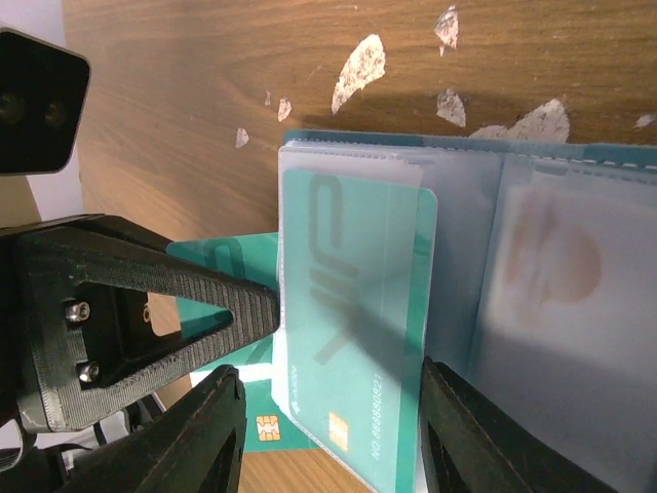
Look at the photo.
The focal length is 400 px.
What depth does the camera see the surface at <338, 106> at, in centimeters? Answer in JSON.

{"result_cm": 13.2}

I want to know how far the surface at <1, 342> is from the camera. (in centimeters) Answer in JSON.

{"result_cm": 12.0}

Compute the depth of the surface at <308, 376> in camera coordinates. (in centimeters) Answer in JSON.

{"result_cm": 12.9}

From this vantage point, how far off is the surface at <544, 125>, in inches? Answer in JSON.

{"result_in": 3.4}

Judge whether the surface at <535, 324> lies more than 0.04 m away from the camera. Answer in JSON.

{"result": true}

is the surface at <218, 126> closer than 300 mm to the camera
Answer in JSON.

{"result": true}

